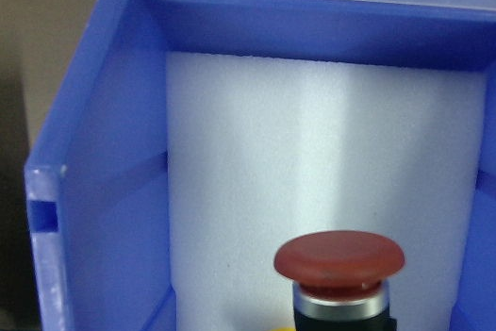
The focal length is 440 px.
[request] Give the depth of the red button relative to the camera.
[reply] About 134 millimeters
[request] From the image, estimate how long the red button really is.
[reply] About 42 millimeters
